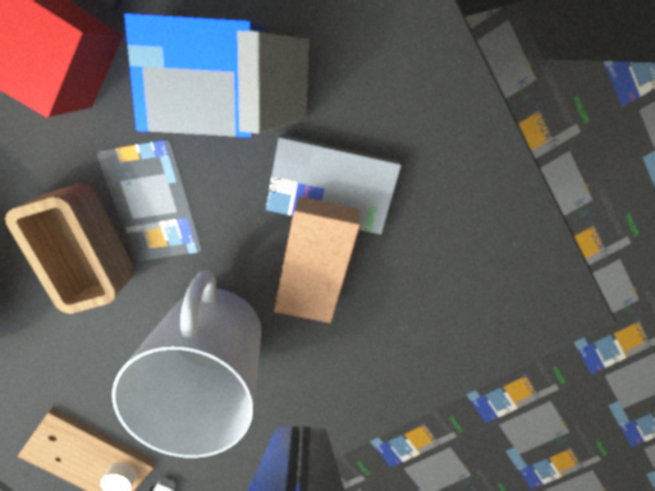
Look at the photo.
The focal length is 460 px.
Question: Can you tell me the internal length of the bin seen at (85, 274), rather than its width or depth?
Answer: about 2.7 in

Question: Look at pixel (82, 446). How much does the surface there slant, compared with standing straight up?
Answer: about 90°

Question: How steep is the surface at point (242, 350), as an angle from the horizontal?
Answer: about 86°

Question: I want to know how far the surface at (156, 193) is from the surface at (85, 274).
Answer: about 3.5 in

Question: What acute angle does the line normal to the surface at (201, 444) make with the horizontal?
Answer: about 3°

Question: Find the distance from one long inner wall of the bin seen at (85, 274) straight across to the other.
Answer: about 1.3 in

